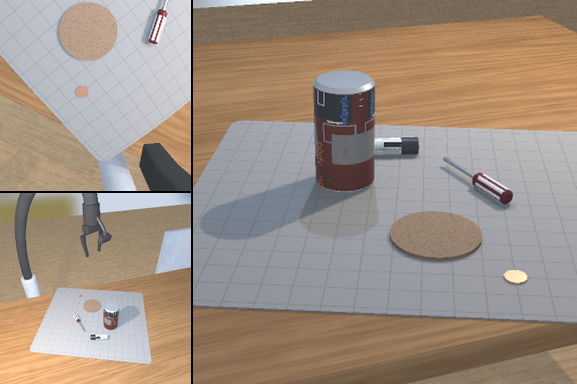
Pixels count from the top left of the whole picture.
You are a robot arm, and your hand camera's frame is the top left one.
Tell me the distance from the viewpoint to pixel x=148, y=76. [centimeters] 39.0cm
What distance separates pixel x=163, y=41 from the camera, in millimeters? 369mm
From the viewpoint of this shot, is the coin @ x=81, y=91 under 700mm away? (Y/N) Y
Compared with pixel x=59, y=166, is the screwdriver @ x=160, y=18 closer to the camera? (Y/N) Y
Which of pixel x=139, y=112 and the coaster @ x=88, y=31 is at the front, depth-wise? the coaster @ x=88, y=31
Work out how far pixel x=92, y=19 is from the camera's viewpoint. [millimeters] 336mm
